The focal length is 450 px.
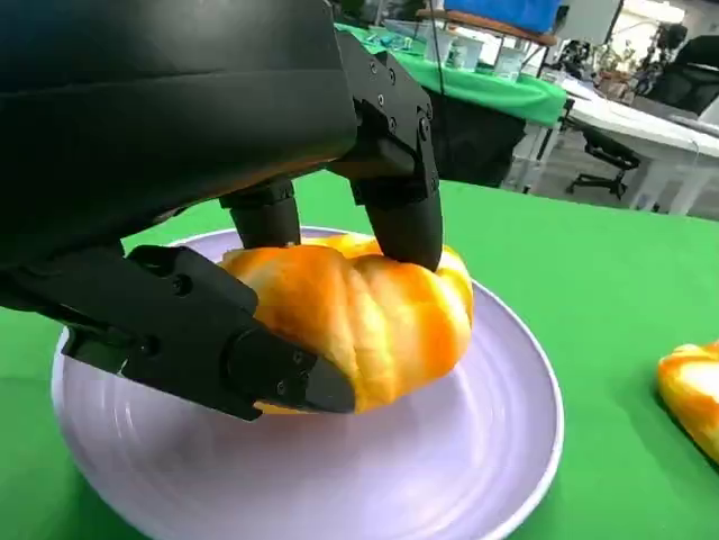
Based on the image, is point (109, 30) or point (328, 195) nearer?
point (109, 30)

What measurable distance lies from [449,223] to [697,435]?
23.7 centimetres

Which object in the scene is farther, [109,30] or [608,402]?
[608,402]

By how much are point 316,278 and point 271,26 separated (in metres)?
0.070

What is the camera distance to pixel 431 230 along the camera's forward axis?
0.484ft

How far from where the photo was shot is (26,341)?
0.183m

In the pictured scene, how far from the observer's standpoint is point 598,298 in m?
0.318

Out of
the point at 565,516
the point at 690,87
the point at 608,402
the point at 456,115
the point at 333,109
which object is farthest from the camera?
the point at 690,87

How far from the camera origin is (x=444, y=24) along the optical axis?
969 millimetres

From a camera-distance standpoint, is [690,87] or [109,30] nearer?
[109,30]

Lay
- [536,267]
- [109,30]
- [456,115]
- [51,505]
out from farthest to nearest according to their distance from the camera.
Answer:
1. [456,115]
2. [536,267]
3. [51,505]
4. [109,30]

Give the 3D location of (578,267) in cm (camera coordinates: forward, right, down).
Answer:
(36.0, 17.3, -0.4)

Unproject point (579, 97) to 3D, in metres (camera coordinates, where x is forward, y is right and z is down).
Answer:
(1.177, 0.573, -0.470)

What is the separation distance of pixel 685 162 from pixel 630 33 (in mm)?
4895

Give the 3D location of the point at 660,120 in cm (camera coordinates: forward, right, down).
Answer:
(120.9, 81.3, -41.8)

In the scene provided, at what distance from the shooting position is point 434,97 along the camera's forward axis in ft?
2.824

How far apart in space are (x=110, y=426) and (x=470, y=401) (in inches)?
5.55

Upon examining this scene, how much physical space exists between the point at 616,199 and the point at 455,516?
3545 mm

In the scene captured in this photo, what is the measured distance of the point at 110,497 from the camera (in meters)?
0.110

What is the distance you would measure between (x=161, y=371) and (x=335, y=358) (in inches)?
2.00

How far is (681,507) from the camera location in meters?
0.172

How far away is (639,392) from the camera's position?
0.761 feet

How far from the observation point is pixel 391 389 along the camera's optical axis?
5.32 inches
